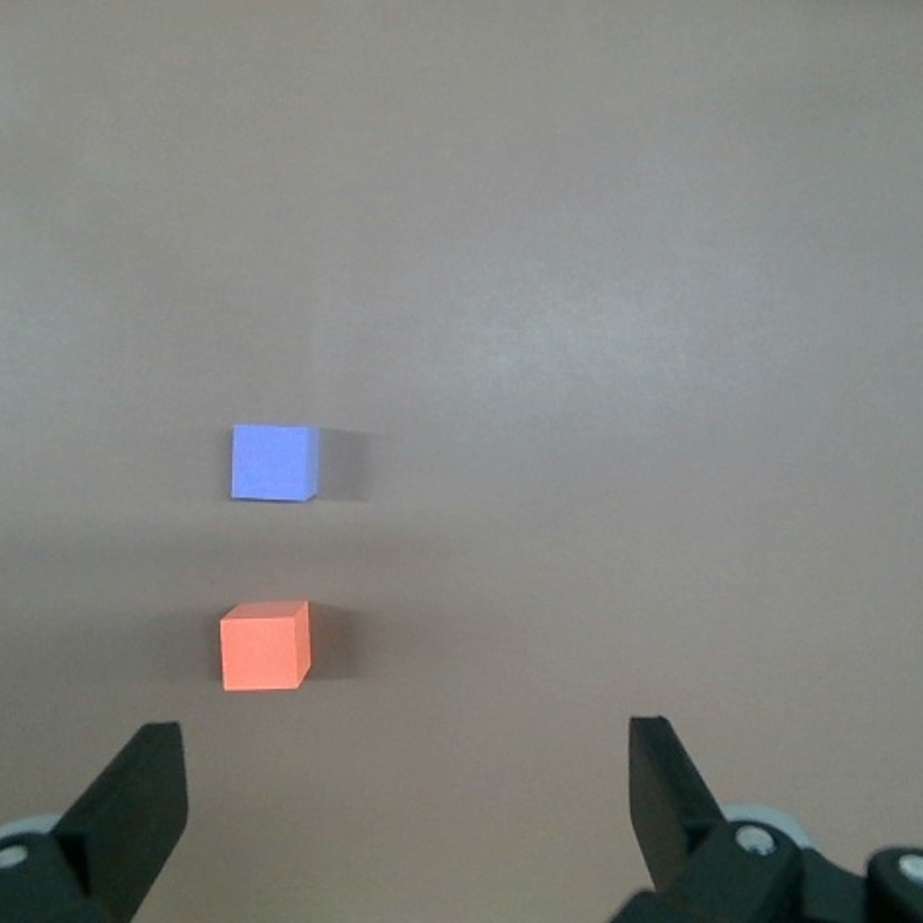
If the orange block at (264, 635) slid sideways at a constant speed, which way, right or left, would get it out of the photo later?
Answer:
right
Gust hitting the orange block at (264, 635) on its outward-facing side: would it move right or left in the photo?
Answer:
right
